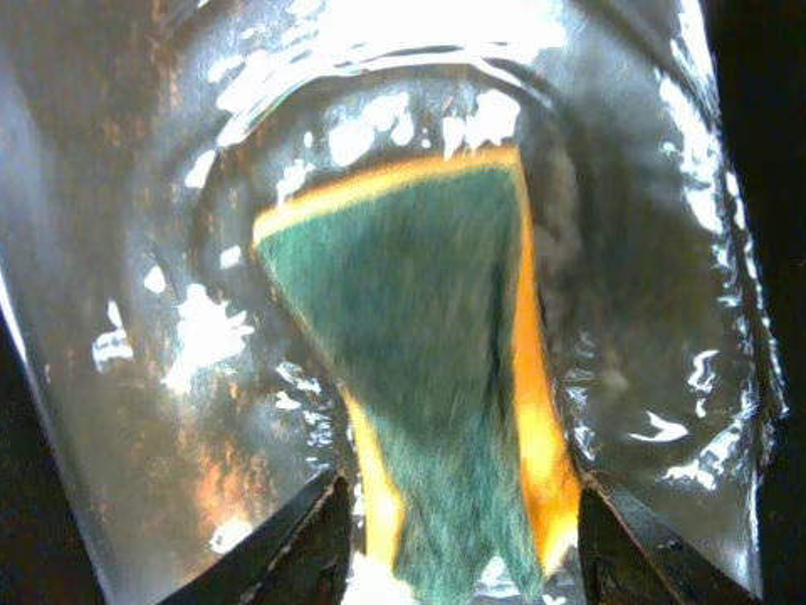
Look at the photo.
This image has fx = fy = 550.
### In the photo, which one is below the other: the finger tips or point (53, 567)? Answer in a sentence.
Point (53, 567) appears below the finger tips in the photo.

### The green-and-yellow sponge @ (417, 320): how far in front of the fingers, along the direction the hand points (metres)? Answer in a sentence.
Depth-wise, along the approach, the green-and-yellow sponge @ (417, 320) lies in front of the fingers by 0.021 metres.

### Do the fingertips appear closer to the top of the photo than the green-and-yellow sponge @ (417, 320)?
No.

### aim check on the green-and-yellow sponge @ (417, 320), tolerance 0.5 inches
No.

